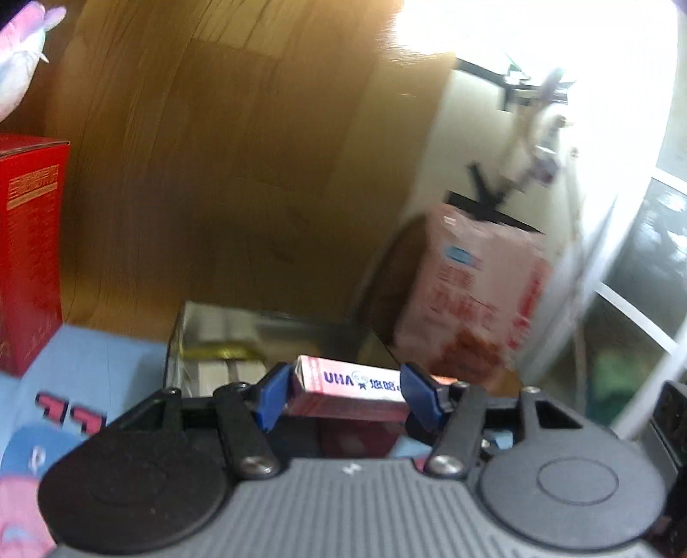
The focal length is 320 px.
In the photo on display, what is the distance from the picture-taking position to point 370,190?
0.318m

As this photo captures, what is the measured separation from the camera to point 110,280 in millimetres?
281

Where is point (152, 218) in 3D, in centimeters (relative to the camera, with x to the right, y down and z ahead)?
(-19.9, -7.5, 26.8)

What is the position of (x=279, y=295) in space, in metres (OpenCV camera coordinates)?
(-0.085, 0.003, 0.372)

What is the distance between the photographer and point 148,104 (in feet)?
0.686

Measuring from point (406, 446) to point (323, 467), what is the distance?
0.287 meters

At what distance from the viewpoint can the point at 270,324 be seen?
30.7 cm

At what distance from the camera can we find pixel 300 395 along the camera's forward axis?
0.131m

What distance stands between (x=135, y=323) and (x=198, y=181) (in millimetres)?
175

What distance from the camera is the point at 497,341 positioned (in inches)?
14.89

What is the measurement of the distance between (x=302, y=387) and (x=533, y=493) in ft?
0.330

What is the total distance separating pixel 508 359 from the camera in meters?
0.400

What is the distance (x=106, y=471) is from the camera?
4.7cm

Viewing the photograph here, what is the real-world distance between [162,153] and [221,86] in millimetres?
82

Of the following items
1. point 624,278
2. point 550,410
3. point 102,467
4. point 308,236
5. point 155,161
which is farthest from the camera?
point 624,278

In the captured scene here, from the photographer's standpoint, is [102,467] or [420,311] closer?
[102,467]

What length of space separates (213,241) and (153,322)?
0.393 ft

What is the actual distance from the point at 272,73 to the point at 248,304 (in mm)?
255

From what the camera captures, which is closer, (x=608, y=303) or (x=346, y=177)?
(x=346, y=177)

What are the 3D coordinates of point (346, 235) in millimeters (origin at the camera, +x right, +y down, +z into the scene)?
(-5, -64, 345)

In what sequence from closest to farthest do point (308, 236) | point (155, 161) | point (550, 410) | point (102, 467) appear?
point (102, 467) → point (550, 410) → point (155, 161) → point (308, 236)

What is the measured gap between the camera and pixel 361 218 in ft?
1.100

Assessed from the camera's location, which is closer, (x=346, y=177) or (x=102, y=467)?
(x=102, y=467)
